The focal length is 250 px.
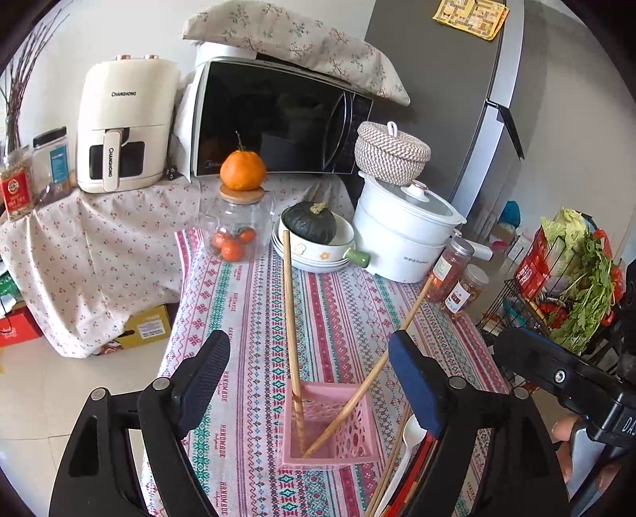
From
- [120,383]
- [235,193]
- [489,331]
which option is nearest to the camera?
[235,193]

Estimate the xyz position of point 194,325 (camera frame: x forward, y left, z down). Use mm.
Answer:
(319, 169, 82)

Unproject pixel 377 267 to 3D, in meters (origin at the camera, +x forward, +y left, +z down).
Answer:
(0.504, -0.141, -0.003)

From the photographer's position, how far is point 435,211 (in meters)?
0.45

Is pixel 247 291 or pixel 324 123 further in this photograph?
pixel 324 123

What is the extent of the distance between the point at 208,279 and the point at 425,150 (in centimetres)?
49.7

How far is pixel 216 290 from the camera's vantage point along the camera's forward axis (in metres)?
0.38

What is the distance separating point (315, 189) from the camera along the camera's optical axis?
2.303ft

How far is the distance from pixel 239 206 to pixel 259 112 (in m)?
0.22

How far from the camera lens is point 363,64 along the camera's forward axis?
0.44m

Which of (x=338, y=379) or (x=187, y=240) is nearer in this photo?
(x=338, y=379)

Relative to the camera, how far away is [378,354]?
36.4 cm

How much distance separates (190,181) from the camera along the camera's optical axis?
0.47 meters

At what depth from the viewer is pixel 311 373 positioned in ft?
1.02

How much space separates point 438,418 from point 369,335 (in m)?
0.34

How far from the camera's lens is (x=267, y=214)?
19.41 inches

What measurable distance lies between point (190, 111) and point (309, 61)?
271mm

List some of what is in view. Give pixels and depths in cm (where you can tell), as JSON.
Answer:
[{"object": "cream air fryer", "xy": [123, 123]}, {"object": "black microwave", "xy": [278, 119], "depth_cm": 46.6}]
